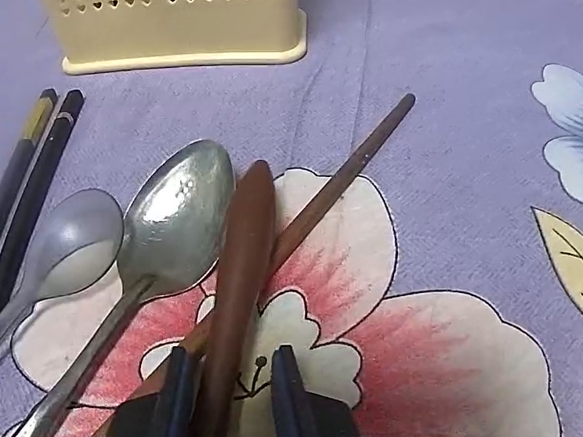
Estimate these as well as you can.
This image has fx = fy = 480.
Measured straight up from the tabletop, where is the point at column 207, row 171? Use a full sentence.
The point at column 207, row 171 is 1.9 cm above the tabletop.

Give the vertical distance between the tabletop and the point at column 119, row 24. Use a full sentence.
Relative to the tabletop, the height of the point at column 119, row 24 is 2.4 cm.

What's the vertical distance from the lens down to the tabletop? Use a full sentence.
The lens's height over the tabletop is 12.6 cm.

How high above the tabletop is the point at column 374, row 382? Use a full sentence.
Relative to the tabletop, the height of the point at column 374, row 382 is 0.0 cm.

